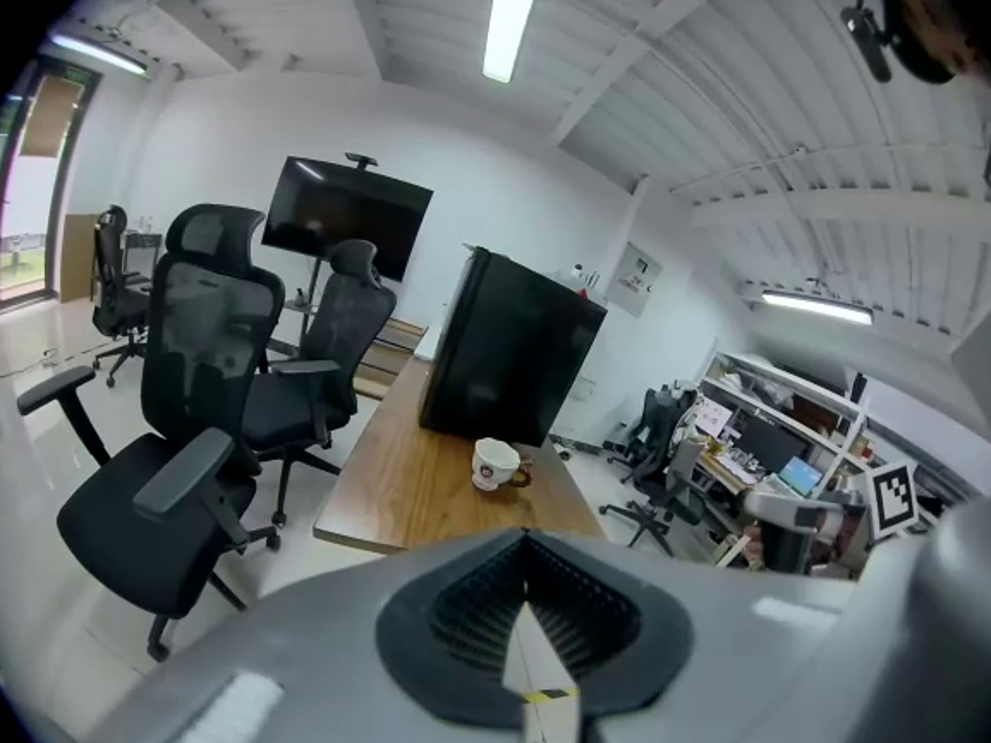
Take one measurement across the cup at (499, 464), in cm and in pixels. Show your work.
Real size ≈ 10.7 cm
Opposite edges: (473, 464), (522, 464)
Size in pixels = 522 - 473 = 49 px
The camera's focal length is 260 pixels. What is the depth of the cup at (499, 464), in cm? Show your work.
Depth = focal length · real size / size in pixels = 260 · 10.7 / 49 = 56.8 cm
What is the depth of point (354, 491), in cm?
40.3
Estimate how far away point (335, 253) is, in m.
0.926
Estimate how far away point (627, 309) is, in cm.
229.9
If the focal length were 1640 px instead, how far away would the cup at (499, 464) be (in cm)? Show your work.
Depth = focal length · real size / size in pixels = 1640 · 10.7 / 49 = 358.1 cm
